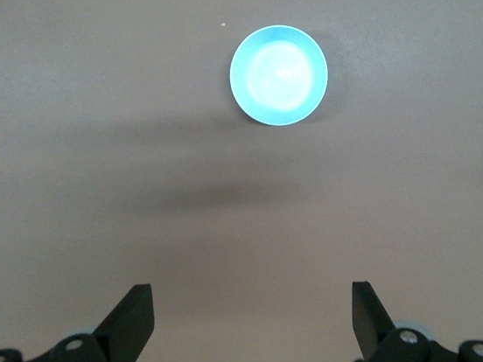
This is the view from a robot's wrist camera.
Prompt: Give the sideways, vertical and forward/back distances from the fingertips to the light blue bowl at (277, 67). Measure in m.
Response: right 0.017 / up 0.155 / forward 0.302

